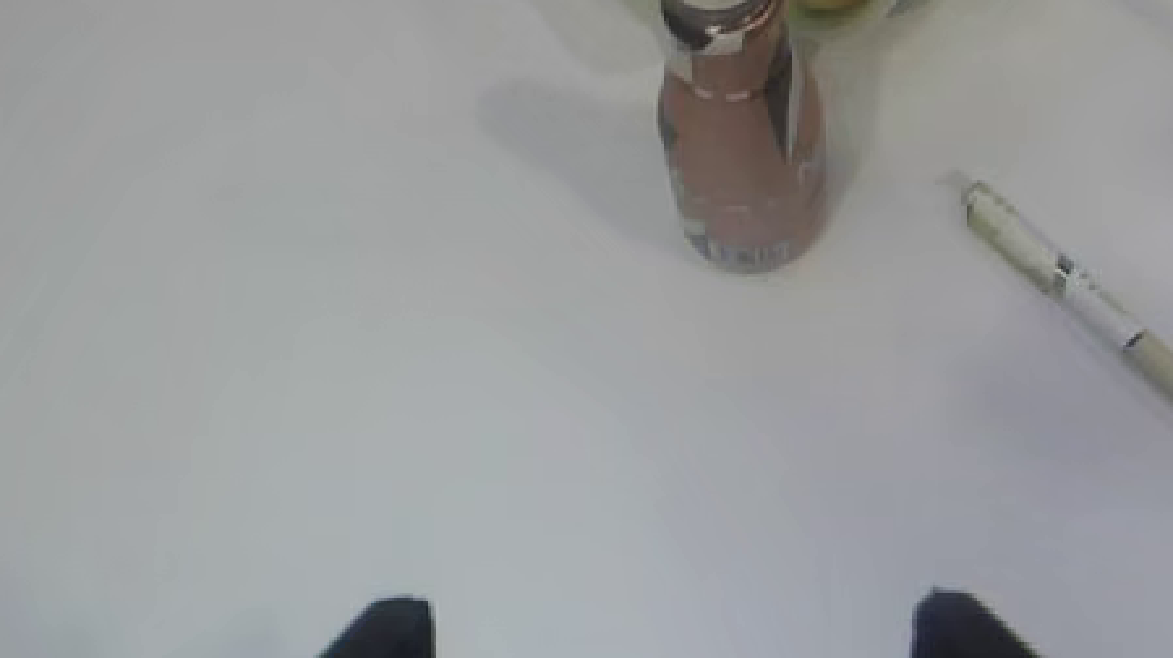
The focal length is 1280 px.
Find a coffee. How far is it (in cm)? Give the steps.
Location: (735, 108)
Opposite edges: (661, 84), (812, 72)
Apparent size = sqrt((812 - 661)^2 + (84 - 72)^2) = 151 px
Real size: about 5.0 cm
Distance = focal length * real size / apparent size = 1280 * 5.0 / 151 = 42.4 cm
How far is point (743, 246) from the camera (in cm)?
47.9
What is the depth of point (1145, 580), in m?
0.433
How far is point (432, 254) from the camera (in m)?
0.528
